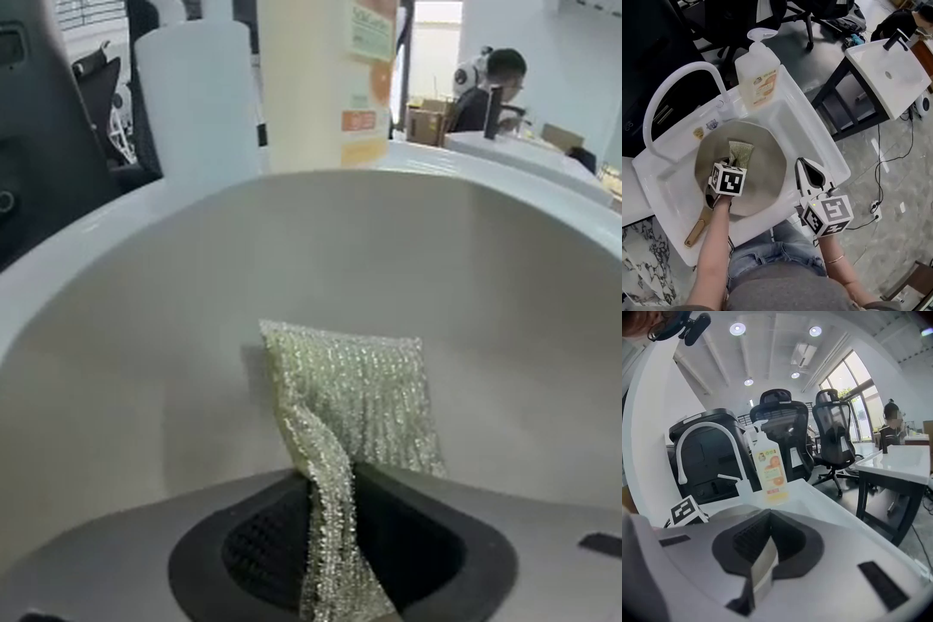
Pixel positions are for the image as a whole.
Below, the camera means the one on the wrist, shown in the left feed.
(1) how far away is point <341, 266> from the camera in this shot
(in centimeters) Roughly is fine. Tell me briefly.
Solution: 14 cm from the camera.
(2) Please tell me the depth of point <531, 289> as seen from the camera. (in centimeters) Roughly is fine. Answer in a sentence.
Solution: I'd say 12 cm.
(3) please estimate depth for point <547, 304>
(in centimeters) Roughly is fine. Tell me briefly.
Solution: About 11 cm from the camera.
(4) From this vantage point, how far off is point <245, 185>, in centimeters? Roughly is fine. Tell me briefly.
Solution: About 12 cm from the camera.
